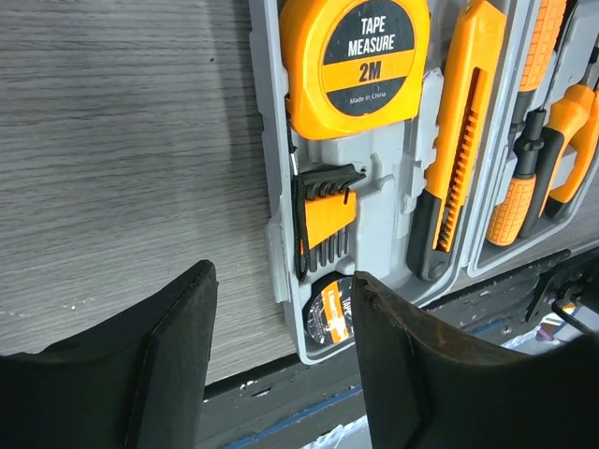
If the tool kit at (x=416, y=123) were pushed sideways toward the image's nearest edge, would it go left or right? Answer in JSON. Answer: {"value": "right"}
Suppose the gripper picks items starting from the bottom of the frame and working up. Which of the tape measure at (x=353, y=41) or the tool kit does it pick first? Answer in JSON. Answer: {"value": "the tool kit"}
